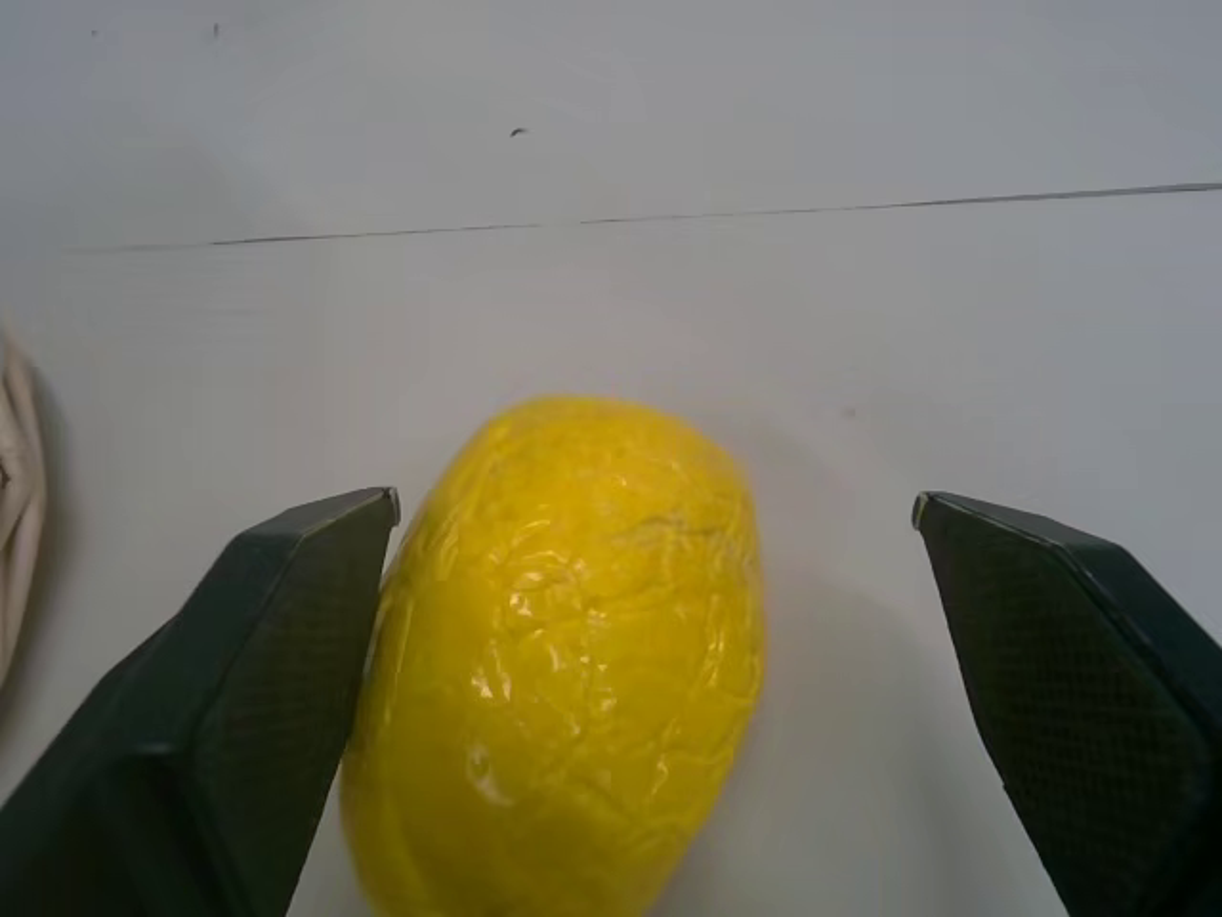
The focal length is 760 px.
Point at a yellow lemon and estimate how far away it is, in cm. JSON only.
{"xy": [558, 698], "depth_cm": 7.2}
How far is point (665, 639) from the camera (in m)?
0.078
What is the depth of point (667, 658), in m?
0.077
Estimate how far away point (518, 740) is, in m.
0.071
